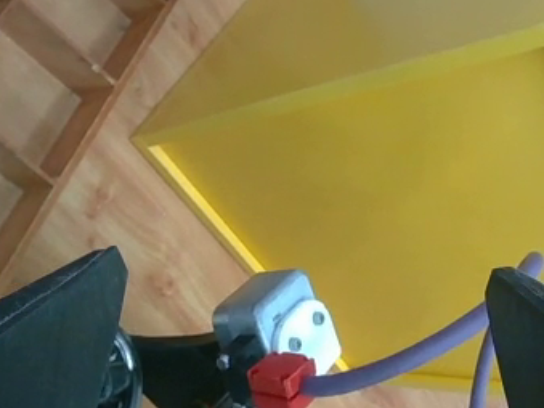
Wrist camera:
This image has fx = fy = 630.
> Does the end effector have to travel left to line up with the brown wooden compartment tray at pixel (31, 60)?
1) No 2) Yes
2
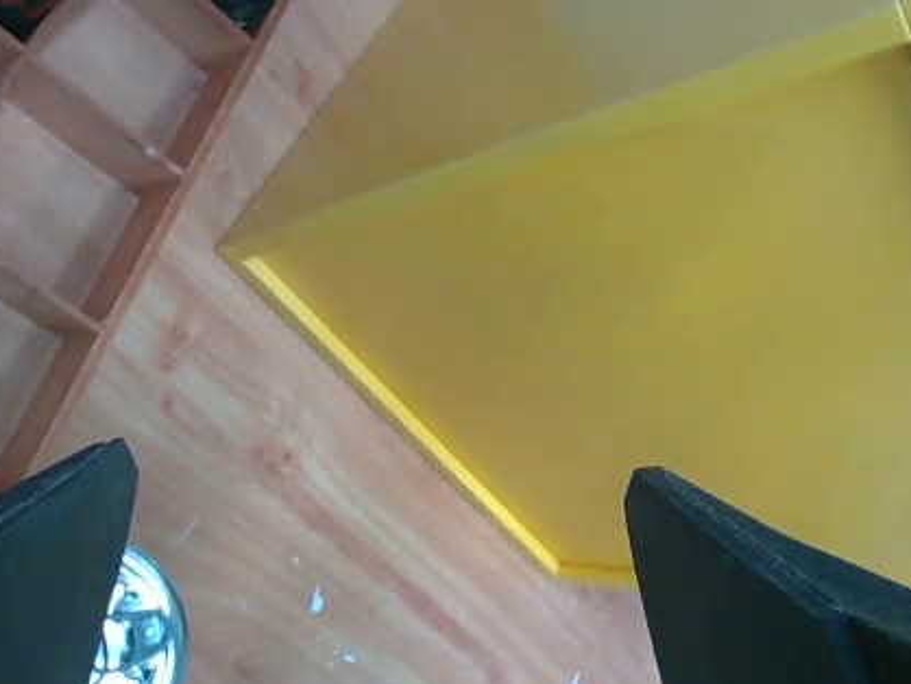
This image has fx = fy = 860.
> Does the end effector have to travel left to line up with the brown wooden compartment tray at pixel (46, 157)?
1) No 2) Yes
2
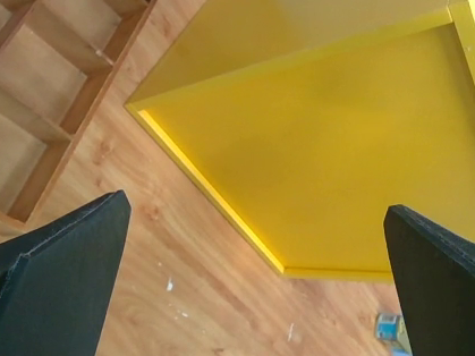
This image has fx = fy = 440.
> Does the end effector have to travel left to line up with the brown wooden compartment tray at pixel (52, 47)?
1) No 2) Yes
2
